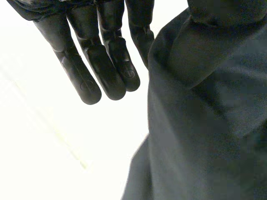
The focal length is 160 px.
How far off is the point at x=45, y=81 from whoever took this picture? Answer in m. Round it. 0.68 m.
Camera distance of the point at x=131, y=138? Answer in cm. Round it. 75 cm.
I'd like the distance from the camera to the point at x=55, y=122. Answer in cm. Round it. 71 cm.
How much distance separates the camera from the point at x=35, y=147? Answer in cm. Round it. 61 cm.
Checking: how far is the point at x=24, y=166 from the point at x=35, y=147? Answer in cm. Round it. 7 cm.
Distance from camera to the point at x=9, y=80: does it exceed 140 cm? No.
